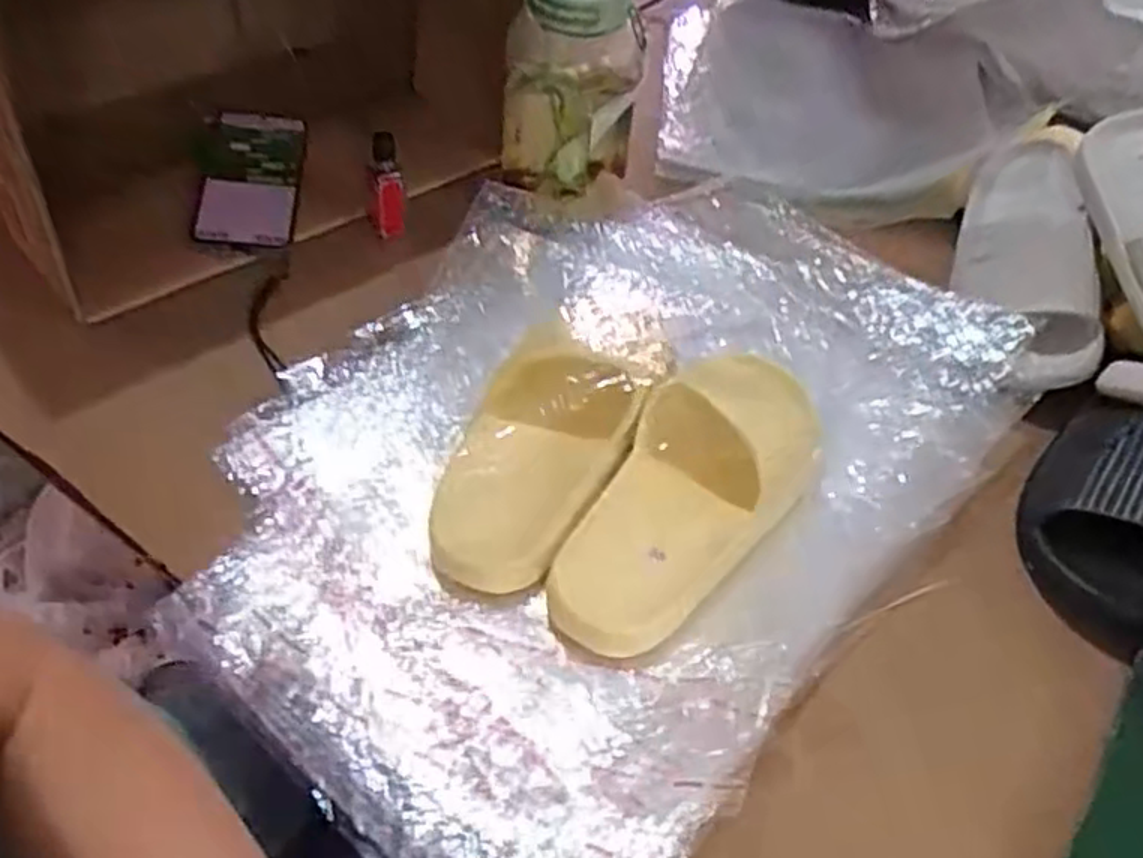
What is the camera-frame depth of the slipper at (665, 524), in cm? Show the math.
Edge pixels: (774, 362), (602, 656)
Actual span across the line of sight ≈ 19.9 cm
Span in pixels = √((774 − 602)² + (656 − 362)²) = 341 px
Focal length ≈ 920 px
Distance from the camera = focal length × actual span / span in pixels = 920 × 19.9 / 341 = 53.7 cm
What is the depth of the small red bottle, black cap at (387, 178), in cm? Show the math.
Edge pixels: (382, 130), (390, 238)
Actual span across the line of sight ≈ 8.7 cm
Span in pixels = √((390 − 382)² + (238 − 130)²) = 108 px
Distance from the camera = focal length × actual span / span in pixels = 920 × 8.7 / 108 = 74.1 cm
